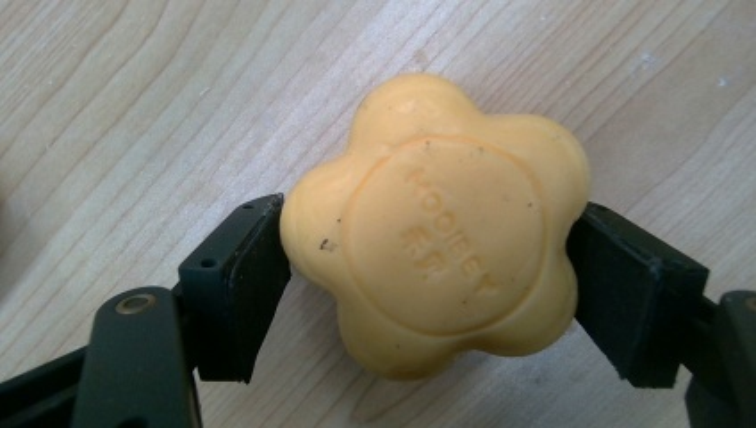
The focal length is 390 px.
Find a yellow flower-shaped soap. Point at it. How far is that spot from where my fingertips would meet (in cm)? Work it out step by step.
Where the fingertips would meet: pixel (412, 221), depth ~ 11.2 cm
Yellow flower-shaped soap: pixel (427, 222), depth ~ 6.0 cm
Ahead = object depth - fingertip depth = 6.0 - 11.2 = -5.2 cm
Right of the fingertips ~ -0.2 cm
Down from the fingertips ~ -0.1 cm
Total distance = sqrt(ahead**2 + right**2 + down**2) = sqrt((-5.2)**2 + (-0.2)**2 + (-0.1)**2) = 5.2 cm
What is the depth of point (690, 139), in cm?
10.0
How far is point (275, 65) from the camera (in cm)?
10.4
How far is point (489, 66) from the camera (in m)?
0.101
